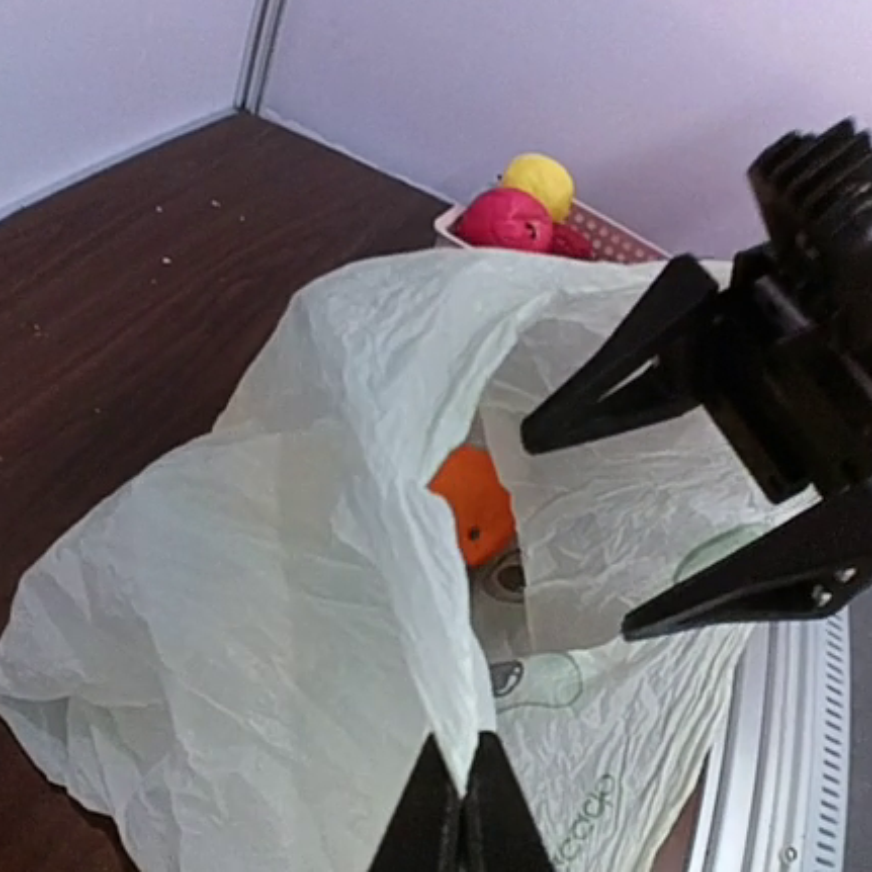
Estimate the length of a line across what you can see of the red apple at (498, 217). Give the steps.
Real size ≈ 8.0 cm
Edges: (461, 214), (554, 223)
Size in the image = √((554 - 461)² + (223 - 214)²) = 93 px
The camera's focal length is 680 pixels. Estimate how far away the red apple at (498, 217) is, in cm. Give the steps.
Depth = focal length · real size / size in the image = 680 · 8.0 / 93 = 58.5 cm
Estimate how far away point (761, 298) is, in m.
0.20
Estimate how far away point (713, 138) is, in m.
0.69
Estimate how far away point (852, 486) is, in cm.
15.6
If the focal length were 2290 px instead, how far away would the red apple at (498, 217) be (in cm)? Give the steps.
Depth = focal length · real size / size in the image = 2290 · 8.0 / 93 = 197.0 cm
